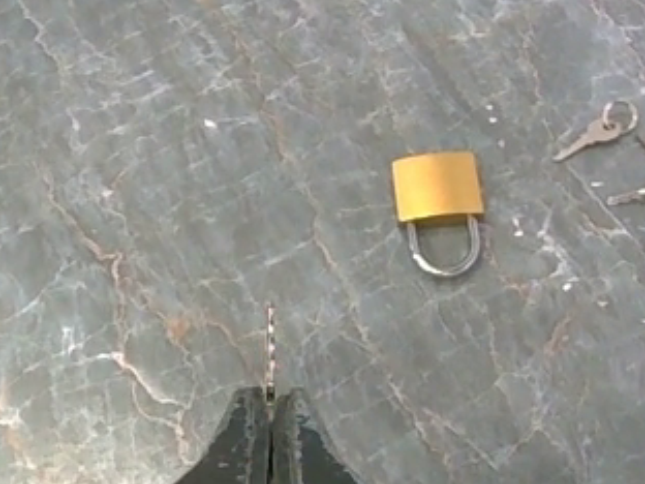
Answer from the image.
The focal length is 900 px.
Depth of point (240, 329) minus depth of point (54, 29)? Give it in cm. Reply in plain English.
My estimate is -8.7 centimeters.
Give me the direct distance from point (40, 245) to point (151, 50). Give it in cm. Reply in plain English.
My estimate is 11.8 centimeters.
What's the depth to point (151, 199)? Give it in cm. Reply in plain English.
It's about 40.7 centimeters away.
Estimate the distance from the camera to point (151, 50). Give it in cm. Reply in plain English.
45.1 centimeters.
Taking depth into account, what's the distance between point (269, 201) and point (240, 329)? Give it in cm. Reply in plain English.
Somewhere around 6.4 centimeters.
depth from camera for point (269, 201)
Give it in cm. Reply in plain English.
40.4 centimeters, roughly.
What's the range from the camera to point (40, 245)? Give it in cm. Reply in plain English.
Somewhere near 39.7 centimeters.
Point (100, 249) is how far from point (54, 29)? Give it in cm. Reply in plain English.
~13.5 centimeters
